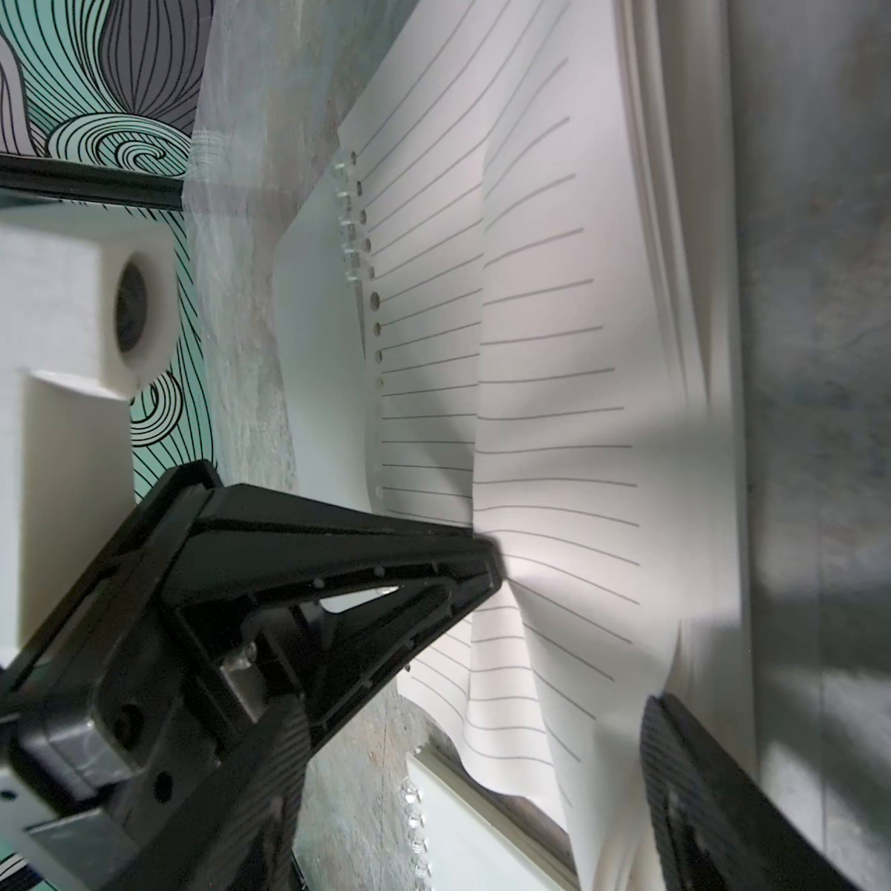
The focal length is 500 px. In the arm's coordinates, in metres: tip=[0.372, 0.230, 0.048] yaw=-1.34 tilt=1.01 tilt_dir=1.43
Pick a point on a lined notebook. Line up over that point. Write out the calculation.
Lined notebook: at (548, 406)
Spot straight below the gripper: (609, 656)
Error right in the image ≈ -0.018 m
Error up in the image ≈ 0.054 m
Image right, in the arm's axes = (cos(yaw), sin(yaw)) = (cos(-1.34), sin(-1.34)) = (0.229, -0.973)
Image up, in the arm's axes = (-sin(yaw), cos(yaw)) = (0.973, 0.229)
Move = error right × image right + error up × image up = -0.018 × (0.229, -0.973) + 0.054 × (0.973, 0.229) = (0.048, 0.030) m
New position = tip + move = (0.372, 0.230) + (0.048, 0.030) = (0.420, 0.260) m
Distance to move = √(0.048² + 0.030²) = 0.057 m
Lined up to begin with (within 0.02 m)? 0.057 ≥ 0.02, so no
